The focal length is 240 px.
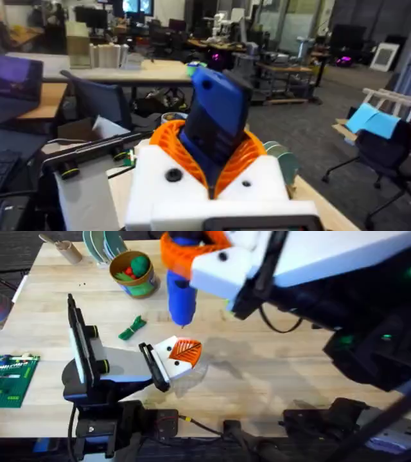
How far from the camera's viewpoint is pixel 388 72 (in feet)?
20.289

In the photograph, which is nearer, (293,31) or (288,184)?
(288,184)

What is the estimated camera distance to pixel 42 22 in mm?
4802

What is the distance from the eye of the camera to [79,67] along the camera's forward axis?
7.363ft

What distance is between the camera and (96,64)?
230.8 centimetres

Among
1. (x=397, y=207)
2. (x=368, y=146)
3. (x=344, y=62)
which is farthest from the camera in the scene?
(x=344, y=62)

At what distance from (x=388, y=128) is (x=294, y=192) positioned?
53.74 inches

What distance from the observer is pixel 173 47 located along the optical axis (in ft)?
15.192

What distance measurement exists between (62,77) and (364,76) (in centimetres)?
708.2

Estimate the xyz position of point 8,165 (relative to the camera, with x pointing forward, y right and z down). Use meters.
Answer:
(0.624, -0.532, 0.143)

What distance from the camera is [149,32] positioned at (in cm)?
477.8

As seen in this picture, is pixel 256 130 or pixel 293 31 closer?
pixel 256 130

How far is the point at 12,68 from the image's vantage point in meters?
1.298

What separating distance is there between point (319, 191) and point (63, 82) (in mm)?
2351

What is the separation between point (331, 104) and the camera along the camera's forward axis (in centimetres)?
497.1

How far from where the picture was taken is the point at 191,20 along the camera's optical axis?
546.3 centimetres

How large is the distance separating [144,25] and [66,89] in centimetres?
401.9

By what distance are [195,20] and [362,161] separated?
15.073ft

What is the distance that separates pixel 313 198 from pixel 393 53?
7062 millimetres

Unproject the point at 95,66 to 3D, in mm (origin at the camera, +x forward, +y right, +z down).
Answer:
(2312, -1111, -451)

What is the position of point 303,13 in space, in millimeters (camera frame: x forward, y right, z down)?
(5892, 2386, -2473)

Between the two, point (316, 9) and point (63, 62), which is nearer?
point (63, 62)

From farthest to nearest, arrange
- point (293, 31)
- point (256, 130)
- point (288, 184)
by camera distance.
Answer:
1. point (293, 31)
2. point (256, 130)
3. point (288, 184)
